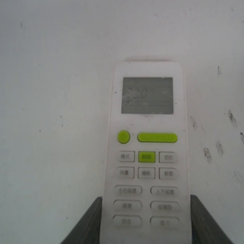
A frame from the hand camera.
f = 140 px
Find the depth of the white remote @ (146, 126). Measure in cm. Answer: About 8.9 centimetres.
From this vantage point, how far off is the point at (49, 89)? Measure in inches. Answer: I'd say 5.3 inches.
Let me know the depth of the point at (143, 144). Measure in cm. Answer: The depth is 8.6 centimetres.
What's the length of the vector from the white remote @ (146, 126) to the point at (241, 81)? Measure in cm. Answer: 8.9 centimetres
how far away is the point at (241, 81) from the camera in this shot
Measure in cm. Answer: It's roughly 10.0 centimetres from the lens.
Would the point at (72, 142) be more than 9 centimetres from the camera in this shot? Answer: yes
